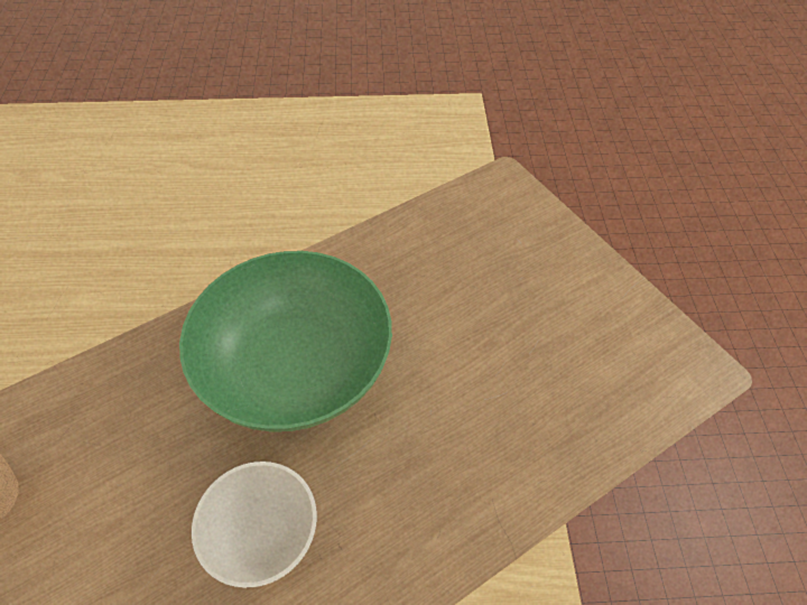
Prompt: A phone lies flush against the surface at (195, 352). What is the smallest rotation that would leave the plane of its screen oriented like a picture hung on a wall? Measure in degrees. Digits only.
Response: 26

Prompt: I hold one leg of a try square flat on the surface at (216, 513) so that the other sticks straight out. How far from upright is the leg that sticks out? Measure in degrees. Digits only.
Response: 63

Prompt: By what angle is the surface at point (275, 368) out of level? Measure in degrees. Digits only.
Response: 0

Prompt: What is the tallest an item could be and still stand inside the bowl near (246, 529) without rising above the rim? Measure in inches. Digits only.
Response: 1.9

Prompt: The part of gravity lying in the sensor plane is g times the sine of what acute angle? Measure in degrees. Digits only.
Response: 36

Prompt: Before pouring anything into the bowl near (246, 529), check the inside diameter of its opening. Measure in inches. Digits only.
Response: 3.5

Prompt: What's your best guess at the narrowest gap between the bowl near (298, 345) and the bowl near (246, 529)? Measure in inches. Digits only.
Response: 1.1

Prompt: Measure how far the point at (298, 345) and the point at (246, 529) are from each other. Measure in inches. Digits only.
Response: 7.3

